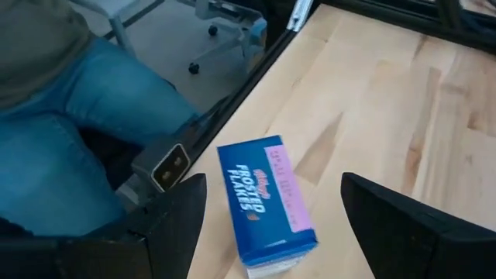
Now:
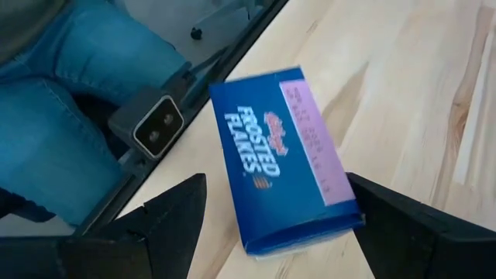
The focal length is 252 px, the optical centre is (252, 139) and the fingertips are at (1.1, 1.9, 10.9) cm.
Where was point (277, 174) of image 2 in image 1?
[263, 212]
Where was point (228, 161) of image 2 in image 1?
[230, 201]
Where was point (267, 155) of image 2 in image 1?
[256, 198]
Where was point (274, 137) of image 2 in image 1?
[261, 186]
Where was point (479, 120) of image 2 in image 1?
[430, 161]
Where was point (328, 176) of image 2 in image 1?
[296, 213]
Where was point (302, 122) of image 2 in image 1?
[280, 176]
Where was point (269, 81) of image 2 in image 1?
[257, 146]
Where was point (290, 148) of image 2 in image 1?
[271, 194]
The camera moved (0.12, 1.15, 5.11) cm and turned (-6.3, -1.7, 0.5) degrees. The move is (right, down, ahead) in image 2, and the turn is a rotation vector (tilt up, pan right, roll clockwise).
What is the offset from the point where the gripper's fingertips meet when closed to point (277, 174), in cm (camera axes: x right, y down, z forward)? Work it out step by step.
Same point in image 1: (263, 212)
Lens distortion: small
Corrected for the turn = (263, 212) rotated by (6.3, 1.7, -0.5) degrees = (271, 183)
Shift in y = 183 - 174 = 9 px, too small to triangulate
Estimated depth ≈ 9.0 cm
Right of the camera = (x - centre x) · depth / focal length = (277 - 252) · 9.0 / 252 = 0.9 cm
Down from the camera = (y - centre y) · depth / focal length = (174 - 139) · 9.0 / 252 = 1.2 cm
From the fingertips = (right, down, depth) - fingertips = (0.9, 1.2, 9.0) - (1.1, 1.9, 10.9) = (-0.2, -0.7, -1.9) cm
If I closed now, would that point be between the fingertips? maybe
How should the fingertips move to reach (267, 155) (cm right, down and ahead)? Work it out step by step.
Same point in image 1: (256, 198)
Lens distortion: small
Corrected for the turn = (256, 198) rotated by (6.3, 1.7, -0.5) degrees = (264, 169)
Shift in y = 169 - 155 = 14 px
Pixels from centre = 169 - 139 = 30 px
Depth = (focal length · move down - pixels from centre · move ahead) / shift = (252 · 1.15 - 30 · 5.11) / 14 = (289.8 - 153.3) / 14 = 136.5 / 14 = 9.8 cm
Right of the camera = (x - centre x) · depth / focal length = (267 - 252) · 9.8 / 252 = 0.6 cm
Down from the camera = (y - centre y) · depth / focal length = (155 - 139) · 9.8 / 252 = 0.6 cm
From the fingertips = (right, down, depth) - fingertips = (0.6, 0.6, 9.8) - (1.1, 1.9, 10.9) = (-0.5, -1.3, -1.1) cm
If I closed now, would that point be between the fingertips? maybe
